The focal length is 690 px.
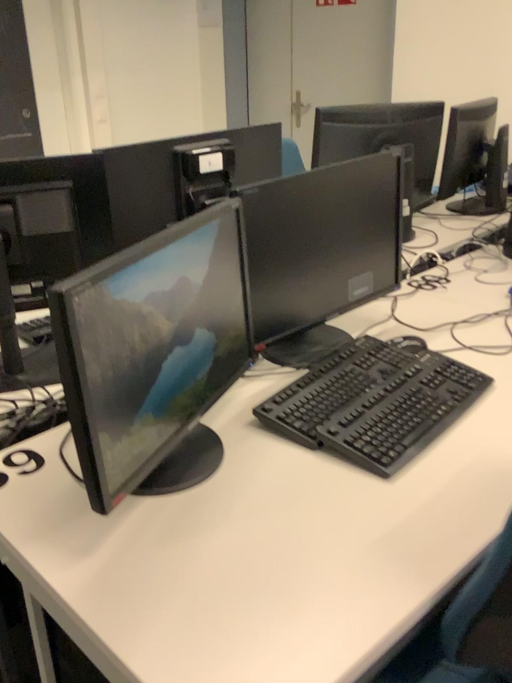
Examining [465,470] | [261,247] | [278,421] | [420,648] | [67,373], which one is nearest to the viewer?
[67,373]

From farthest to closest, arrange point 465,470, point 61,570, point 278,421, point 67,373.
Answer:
point 278,421 → point 465,470 → point 61,570 → point 67,373

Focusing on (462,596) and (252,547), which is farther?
(252,547)

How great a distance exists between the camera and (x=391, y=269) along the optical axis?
1809 mm

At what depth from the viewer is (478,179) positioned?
9.27ft

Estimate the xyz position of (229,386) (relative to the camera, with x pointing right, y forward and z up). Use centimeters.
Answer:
(-6, 146, -9)

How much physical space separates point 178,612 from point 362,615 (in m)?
0.25

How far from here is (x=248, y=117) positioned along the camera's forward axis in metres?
4.79

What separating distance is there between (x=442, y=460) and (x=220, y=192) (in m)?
0.90

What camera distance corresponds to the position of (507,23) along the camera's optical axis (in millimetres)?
3209

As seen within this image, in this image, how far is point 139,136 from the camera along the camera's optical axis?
15.3ft

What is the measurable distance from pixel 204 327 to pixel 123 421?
0.97 feet

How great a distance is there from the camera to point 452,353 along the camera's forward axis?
65.9 inches

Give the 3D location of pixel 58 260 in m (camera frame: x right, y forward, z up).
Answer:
(-0.47, 1.60, 0.19)

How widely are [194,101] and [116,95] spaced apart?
71 centimetres

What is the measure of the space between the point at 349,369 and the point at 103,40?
3.48m

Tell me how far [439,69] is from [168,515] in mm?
3103

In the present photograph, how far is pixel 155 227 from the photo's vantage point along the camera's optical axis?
5.71 ft

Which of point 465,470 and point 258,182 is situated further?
point 258,182

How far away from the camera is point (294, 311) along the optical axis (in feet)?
5.15

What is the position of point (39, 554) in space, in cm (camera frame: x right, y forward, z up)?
(-34, 107, -33)

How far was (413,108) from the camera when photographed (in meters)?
2.62
